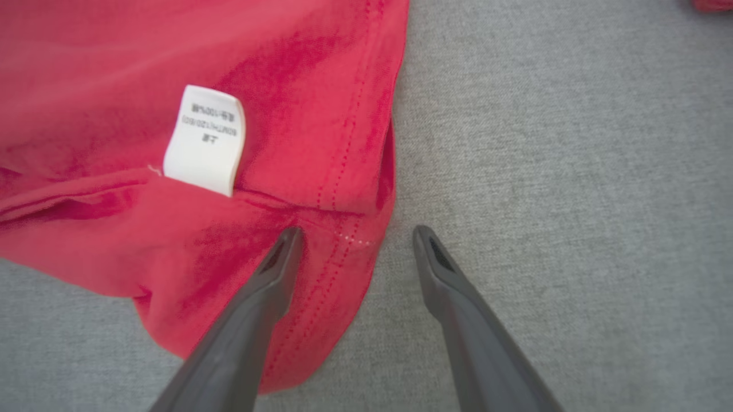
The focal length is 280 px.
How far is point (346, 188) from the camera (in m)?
0.091
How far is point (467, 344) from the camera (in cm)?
6.5
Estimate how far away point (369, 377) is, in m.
0.095
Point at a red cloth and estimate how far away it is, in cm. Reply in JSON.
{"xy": [136, 235], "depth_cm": 9.5}
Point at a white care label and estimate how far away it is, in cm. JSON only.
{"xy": [202, 158], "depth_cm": 9.2}
